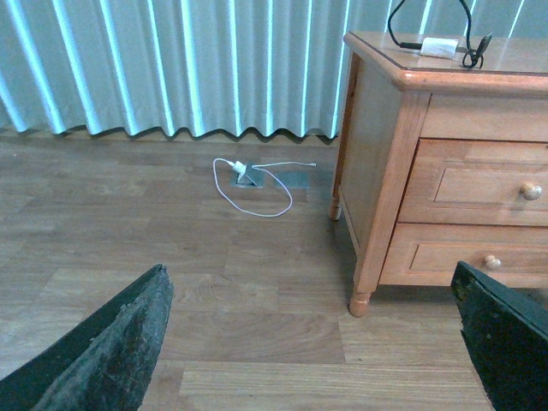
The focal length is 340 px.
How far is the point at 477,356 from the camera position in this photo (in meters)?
0.087

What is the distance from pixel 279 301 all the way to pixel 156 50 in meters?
1.040

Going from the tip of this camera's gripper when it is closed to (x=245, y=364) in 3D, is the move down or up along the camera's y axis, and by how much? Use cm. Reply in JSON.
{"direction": "down", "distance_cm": 26.9}

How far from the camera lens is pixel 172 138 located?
1495 millimetres

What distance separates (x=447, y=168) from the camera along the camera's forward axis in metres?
0.516

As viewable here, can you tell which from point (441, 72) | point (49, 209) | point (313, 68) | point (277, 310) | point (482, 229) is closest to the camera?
point (441, 72)

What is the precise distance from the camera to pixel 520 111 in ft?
1.517

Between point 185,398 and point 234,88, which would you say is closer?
point 185,398

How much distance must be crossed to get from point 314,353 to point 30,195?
1.020m

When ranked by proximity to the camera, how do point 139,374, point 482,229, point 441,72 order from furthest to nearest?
point 482,229
point 441,72
point 139,374

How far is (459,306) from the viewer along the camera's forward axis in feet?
0.313

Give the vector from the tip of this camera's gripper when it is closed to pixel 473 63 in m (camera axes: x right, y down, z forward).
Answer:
(0.250, -0.211, 0.337)

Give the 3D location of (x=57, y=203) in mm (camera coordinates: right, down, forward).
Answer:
(-679, -23, 1065)

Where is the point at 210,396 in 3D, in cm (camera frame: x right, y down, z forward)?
(-11.1, 32.3, 59.0)

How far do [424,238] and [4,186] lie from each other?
128.6 cm

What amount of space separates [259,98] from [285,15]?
0.321 m

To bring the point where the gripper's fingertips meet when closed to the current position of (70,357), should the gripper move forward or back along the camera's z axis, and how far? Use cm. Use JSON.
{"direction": "back", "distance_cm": 3.8}

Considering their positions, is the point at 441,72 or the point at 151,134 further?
the point at 151,134

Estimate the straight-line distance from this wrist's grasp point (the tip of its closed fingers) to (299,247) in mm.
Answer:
840

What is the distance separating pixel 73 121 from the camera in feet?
4.768

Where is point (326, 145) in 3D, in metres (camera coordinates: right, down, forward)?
(0.234, -0.287, 1.521)

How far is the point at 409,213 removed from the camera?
0.564m

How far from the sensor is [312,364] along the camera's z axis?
0.646 meters

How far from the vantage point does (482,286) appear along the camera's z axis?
8.7cm

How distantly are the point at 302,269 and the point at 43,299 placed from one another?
60.3 cm

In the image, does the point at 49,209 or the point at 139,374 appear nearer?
the point at 139,374

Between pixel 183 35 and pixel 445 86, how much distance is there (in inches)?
42.79
